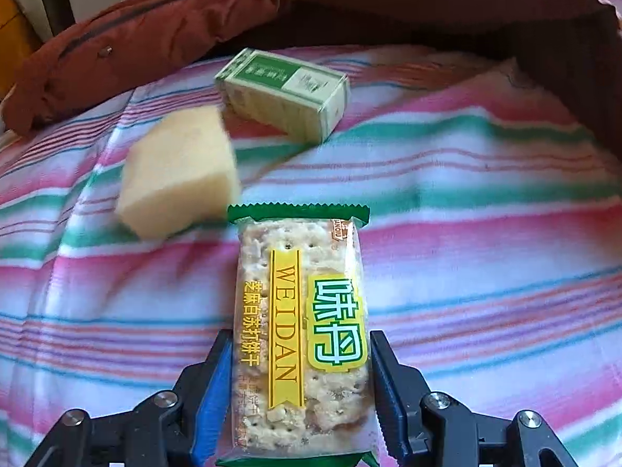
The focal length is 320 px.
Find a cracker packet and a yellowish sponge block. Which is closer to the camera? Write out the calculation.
Cracker packet: pixel (302, 400), depth ≈ 9.8 cm
Yellowish sponge block: pixel (180, 172), depth ≈ 12.7 cm
Depths: 9.8 < 12.7
Closer to the camera: cracker packet
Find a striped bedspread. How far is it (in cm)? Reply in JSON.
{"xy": [525, 274], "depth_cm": 12.7}
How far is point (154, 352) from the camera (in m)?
0.134
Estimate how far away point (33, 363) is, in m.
0.135
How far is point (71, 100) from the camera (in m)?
0.214
